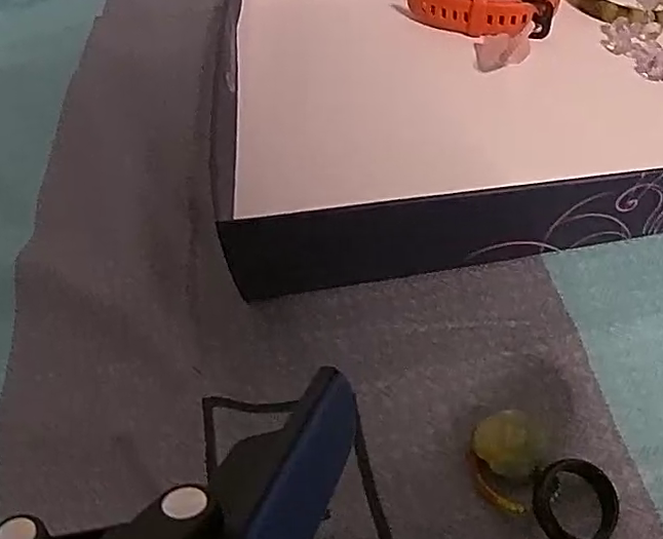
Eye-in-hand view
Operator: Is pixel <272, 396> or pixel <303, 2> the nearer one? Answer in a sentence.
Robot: Pixel <272, 396> is nearer.
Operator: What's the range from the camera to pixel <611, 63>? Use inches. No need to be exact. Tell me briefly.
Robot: Depth: 9 in.
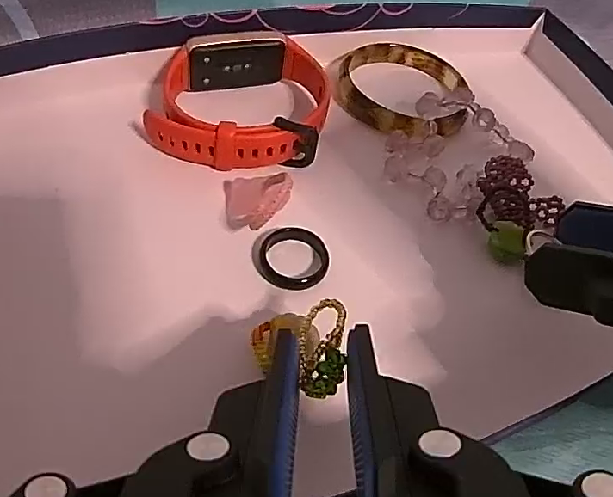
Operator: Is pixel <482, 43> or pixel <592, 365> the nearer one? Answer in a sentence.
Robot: Pixel <592, 365> is nearer.
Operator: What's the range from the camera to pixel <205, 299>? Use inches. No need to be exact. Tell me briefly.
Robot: Depth: 6 in.
